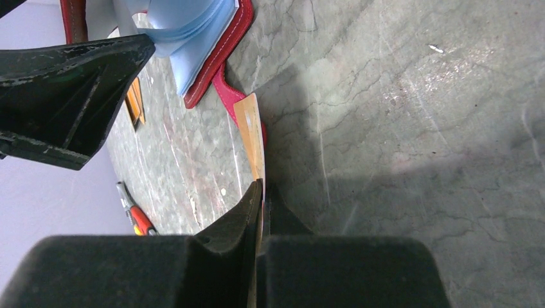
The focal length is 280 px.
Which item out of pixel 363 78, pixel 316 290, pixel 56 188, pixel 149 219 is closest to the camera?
pixel 316 290

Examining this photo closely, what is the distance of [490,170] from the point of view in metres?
0.07

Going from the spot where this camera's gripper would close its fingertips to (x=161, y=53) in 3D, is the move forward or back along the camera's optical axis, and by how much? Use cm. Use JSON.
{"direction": "forward", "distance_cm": 2.9}

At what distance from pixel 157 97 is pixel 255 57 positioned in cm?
17.1

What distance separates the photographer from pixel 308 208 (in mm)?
135

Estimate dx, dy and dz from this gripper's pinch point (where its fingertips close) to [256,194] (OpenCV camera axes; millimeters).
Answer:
(-3, -1, -30)

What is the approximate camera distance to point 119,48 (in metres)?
0.15

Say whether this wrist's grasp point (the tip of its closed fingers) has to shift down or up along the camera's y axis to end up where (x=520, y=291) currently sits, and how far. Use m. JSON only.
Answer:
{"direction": "down", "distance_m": 0.019}

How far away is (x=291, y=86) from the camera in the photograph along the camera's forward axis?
0.12m

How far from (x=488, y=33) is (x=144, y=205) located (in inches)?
20.66

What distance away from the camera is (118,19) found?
172mm

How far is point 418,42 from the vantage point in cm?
7.7

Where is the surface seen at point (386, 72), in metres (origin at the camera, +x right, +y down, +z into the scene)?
(0.034, -0.025, 0.087)

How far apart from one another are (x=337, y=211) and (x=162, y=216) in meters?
0.34

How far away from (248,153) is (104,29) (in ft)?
0.41

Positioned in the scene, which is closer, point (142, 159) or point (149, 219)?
point (142, 159)

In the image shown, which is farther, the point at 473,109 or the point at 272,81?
the point at 272,81

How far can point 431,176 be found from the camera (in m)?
0.09

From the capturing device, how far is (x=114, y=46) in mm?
148

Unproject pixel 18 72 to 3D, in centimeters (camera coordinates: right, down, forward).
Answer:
(-10.5, -3.2, 11.2)

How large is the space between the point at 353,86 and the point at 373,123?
1.5cm

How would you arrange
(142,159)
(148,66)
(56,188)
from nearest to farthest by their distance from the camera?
(148,66), (142,159), (56,188)

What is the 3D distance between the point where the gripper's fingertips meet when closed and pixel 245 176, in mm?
31

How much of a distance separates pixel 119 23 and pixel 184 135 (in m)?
0.10

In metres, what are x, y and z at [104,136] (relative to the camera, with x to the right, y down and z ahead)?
(-0.102, -0.010, 0.164)

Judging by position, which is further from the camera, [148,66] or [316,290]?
[148,66]

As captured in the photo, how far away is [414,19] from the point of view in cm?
7.7
